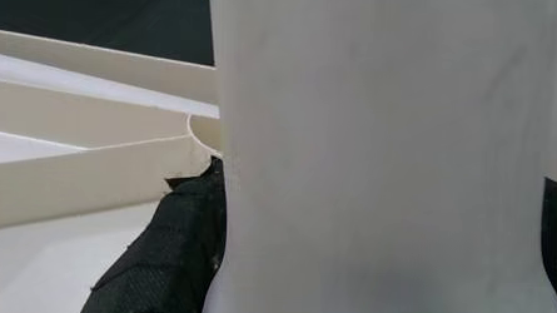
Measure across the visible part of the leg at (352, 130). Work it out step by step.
Actual size ≈ 3.8 cm
Opposite edges: (223, 130), (547, 132)
Size in pixels = √((547 - 223)² + (132 - 130)²) = 324 px
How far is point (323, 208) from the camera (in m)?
0.055
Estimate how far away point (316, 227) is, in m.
0.055
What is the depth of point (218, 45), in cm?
5.9
